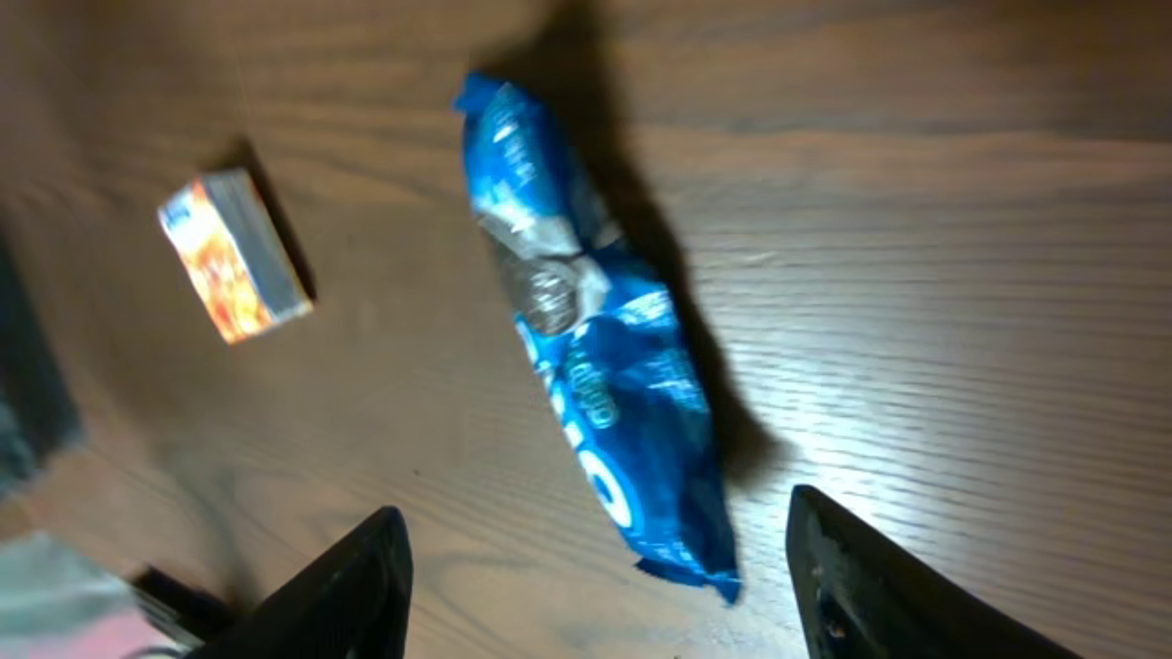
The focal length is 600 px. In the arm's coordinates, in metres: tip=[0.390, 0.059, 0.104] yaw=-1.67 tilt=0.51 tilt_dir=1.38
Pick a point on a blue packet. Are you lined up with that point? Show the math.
Blue packet: at (596, 321)
Going straight down, the gripper lands at: (761, 319)
Offset right in the image ≈ -0.045 m
Offset up in the image ≈ 0.001 m
Image right, in the arm's axes = (cos(yaw), sin(yaw)) = (cos(-1.67), sin(-1.67)) = (-0.099, -0.995)
Image up, in the arm's axes = (-sin(yaw), cos(yaw)) = (0.995, -0.099)
Move = offset right · image right + offset up · image up = -0.045 · (-0.099, -0.995) + 0.001 · (0.995, -0.099) = (0.005, 0.045) m
Goal = tip + move = (0.390, 0.059) + (0.005, 0.045) = (0.395, 0.104) m
Length of the move = √(0.005² + 0.045²) = 0.045 m
Lined up (within 0.02 m)? 0.045 ≥ 0.02, so no
